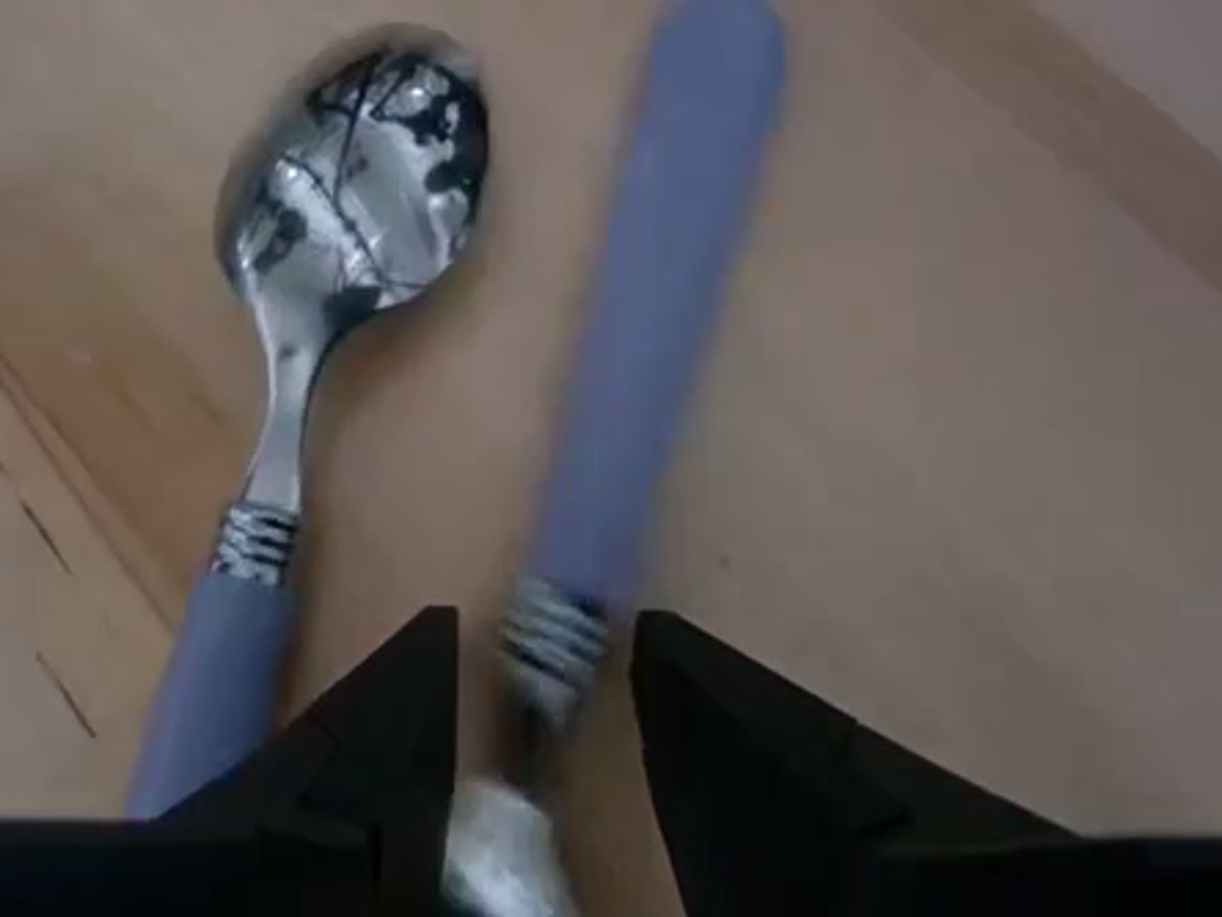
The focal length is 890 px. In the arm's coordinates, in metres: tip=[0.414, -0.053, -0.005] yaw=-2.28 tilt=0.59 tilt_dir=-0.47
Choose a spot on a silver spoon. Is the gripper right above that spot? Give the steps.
Silver spoon: at (350, 196)
Spot straight below the gripper: (564, 658)
Gap right in the picture ≈ -0.025 m
Gap up in the picture ≈ 0.056 m
Picture right, in the arm's axes = (cos(yaw), sin(yaw)) = (cos(-2.28), sin(-2.28)) = (-0.651, -0.759)
Picture up, in the arm's axes = (-sin(yaw), cos(yaw)) = (0.759, -0.651)
Move = gap right × picture right + gap up × picture up = -0.025 × (-0.651, -0.759) + 0.056 × (0.759, -0.651) = (0.059, -0.017) m
Goal = tip + move = (0.414, -0.053) + (0.059, -0.017) = (0.473, -0.070) m
Length of the move = √(0.059² + (-0.017)²) = 0.061 m
Lined up (within 0.02 m)? 0.061 ≥ 0.02, so no
